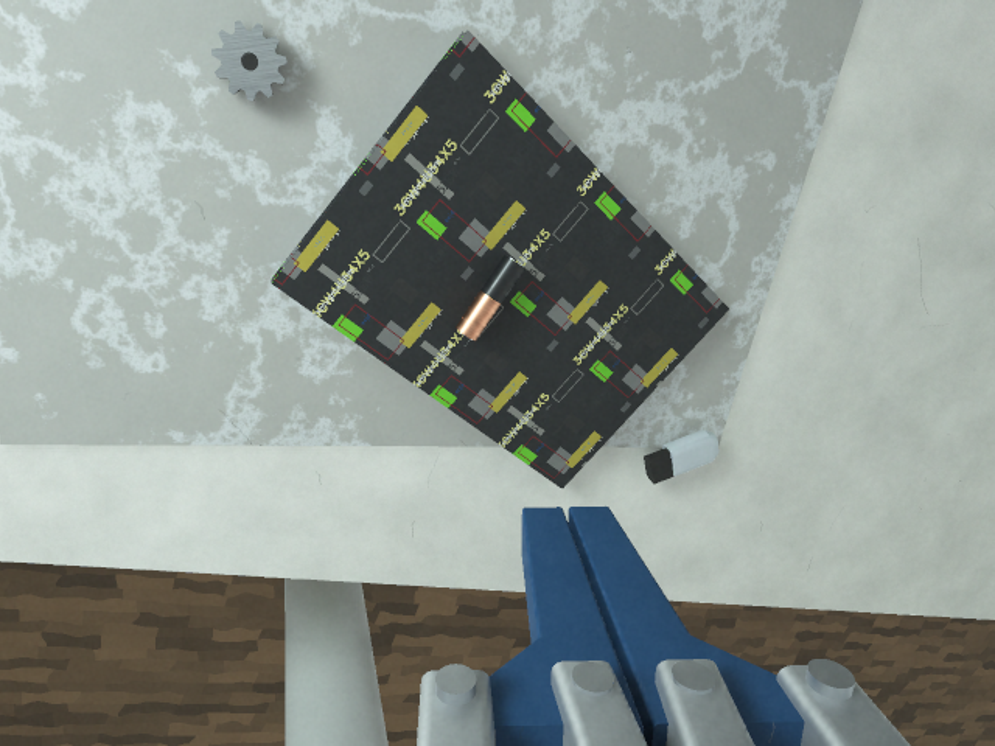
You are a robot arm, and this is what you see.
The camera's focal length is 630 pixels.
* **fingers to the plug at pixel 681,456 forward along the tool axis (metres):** 0.308
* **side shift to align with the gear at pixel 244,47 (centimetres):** left 11.4
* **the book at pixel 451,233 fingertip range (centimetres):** 25.6
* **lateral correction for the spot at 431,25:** left
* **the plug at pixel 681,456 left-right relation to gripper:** right
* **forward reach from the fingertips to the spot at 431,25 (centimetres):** 24.9
